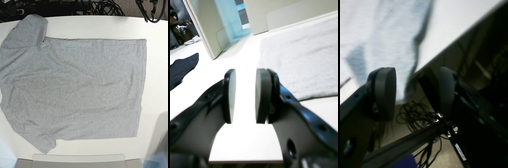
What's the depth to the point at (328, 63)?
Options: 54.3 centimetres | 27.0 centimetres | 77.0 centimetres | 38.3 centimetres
27.0 centimetres
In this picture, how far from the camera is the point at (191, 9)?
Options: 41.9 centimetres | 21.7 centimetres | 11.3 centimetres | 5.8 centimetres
41.9 centimetres
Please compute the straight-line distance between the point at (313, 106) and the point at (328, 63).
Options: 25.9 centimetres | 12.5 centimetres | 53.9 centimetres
12.5 centimetres
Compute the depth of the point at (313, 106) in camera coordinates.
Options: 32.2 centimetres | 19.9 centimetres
19.9 centimetres
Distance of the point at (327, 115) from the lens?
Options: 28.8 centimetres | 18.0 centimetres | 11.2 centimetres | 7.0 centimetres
18.0 centimetres
